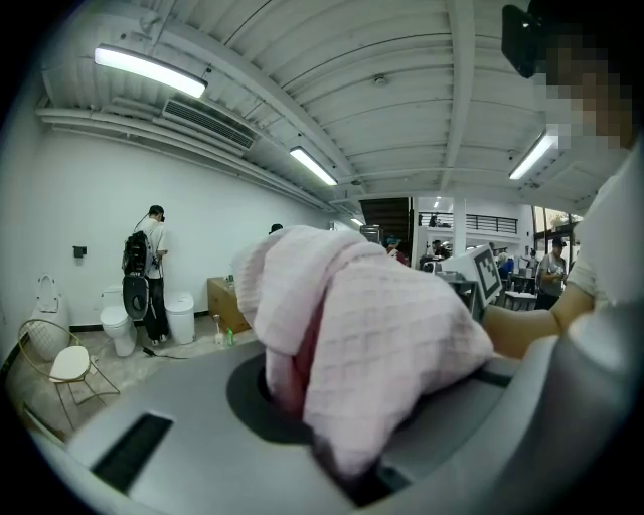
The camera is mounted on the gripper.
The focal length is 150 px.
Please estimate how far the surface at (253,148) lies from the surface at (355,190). 2.60 m
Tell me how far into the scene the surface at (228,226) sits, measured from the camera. 2.43 m
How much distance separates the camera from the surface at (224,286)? 1.93 m
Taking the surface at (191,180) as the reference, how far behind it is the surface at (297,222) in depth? 2.21 m
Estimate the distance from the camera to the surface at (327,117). 1.51 m
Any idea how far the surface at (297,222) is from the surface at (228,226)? 1.86 m
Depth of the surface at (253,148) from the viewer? 2.16 m
